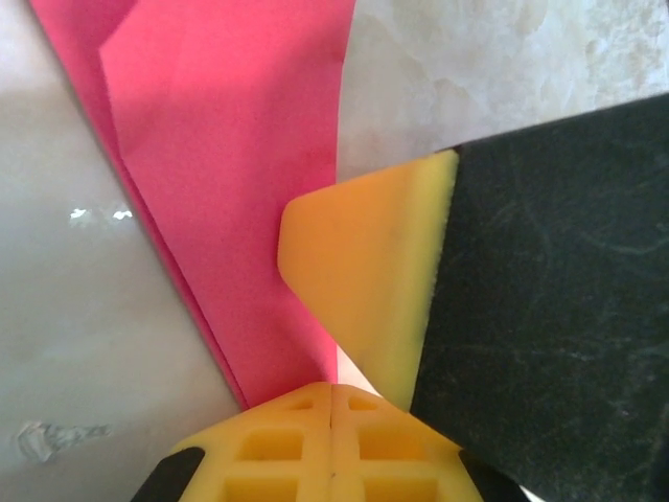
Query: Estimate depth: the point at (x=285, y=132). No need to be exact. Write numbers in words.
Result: eight centimetres
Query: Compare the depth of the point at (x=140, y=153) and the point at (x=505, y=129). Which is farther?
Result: the point at (x=505, y=129)
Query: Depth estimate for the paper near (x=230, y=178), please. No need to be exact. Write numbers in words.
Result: eight centimetres
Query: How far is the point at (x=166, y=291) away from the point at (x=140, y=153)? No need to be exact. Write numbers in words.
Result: two centimetres
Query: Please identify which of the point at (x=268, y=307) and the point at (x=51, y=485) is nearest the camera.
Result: the point at (x=51, y=485)
